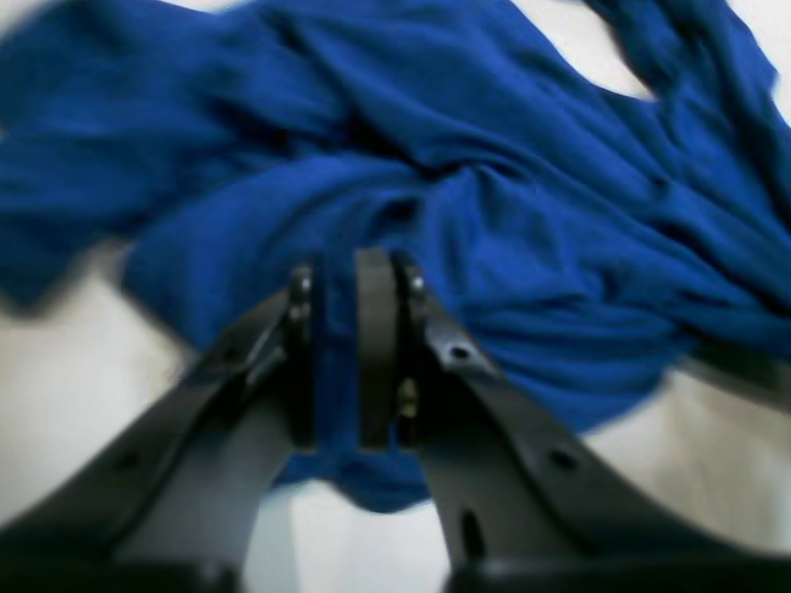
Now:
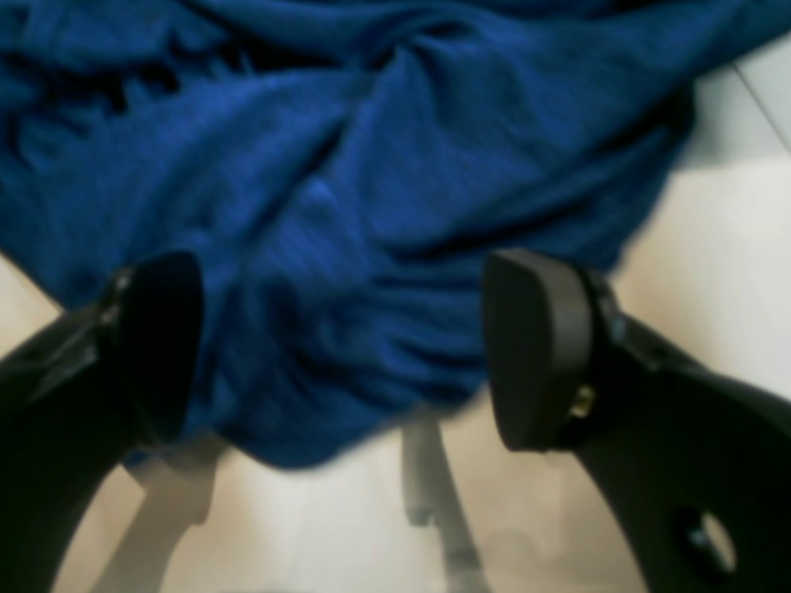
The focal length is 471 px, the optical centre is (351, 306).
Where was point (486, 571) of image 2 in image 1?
out of view
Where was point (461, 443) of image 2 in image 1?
hidden
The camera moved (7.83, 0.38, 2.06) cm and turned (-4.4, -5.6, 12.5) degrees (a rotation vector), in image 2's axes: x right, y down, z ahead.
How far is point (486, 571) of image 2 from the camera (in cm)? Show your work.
Match in image 1: out of view, so can't triangulate
Estimated depth: about 16.3 cm
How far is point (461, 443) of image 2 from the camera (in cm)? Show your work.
Match in image 1: hidden, so can't triangulate
Estimated depth: about 17.2 cm
